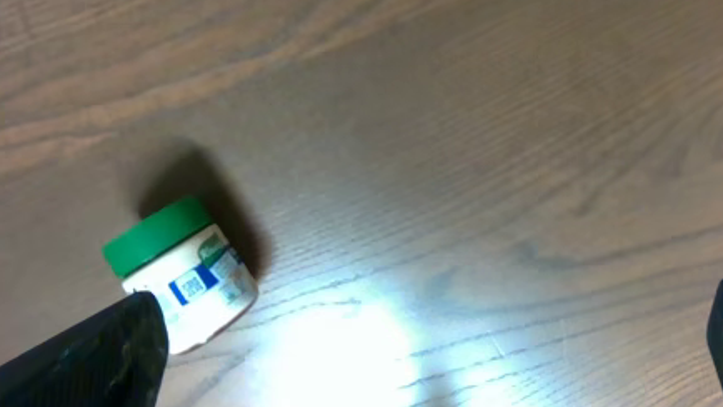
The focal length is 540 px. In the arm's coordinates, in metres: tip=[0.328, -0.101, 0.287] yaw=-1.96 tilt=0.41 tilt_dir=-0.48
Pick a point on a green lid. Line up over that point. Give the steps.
Green lid: at (155, 236)
Where the gripper would land: (412, 175)
Error right in the picture ≈ -0.157 m
Error up in the picture ≈ -0.032 m
Picture right, in the arm's axes = (cos(yaw), sin(yaw)) = (cos(-1.96), sin(-1.96)) = (-0.379, -0.925)
Picture up, in the arm's axes = (-sin(yaw), cos(yaw)) = (0.925, -0.379)
Move = error right × picture right + error up × picture up = -0.157 × (-0.379, -0.925) + (-0.032) × (0.925, -0.379) = (0.030, 0.157) m
New position = tip + move = (0.328, -0.101) + (0.030, 0.157) = (0.358, 0.056) m
Distance to move = √(0.030² + 0.157²) = 0.160 m
Lined up before the move (within 0.02 m)? 0.160 ≥ 0.02, so no
